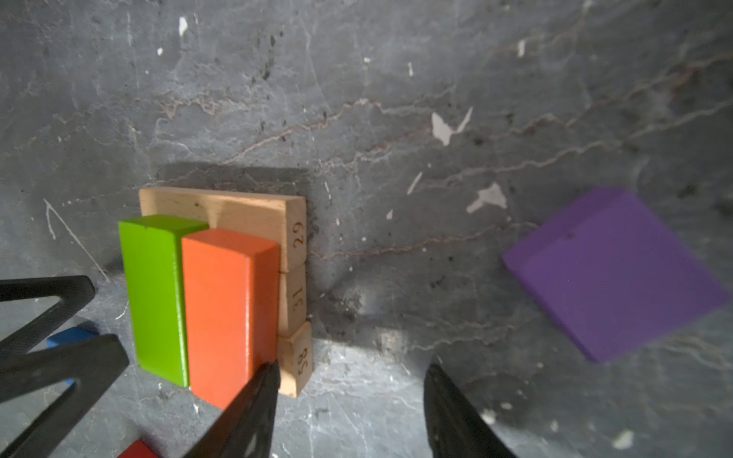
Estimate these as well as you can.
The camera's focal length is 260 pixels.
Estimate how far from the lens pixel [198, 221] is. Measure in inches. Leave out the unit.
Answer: 4.0
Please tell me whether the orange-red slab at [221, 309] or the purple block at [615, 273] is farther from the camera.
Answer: orange-red slab
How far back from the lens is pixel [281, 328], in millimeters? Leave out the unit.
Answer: 98
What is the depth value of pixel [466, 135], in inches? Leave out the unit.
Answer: 3.0
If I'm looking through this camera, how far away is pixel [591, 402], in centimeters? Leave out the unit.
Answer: 7.9
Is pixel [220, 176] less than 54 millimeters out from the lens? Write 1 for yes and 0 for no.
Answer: 0
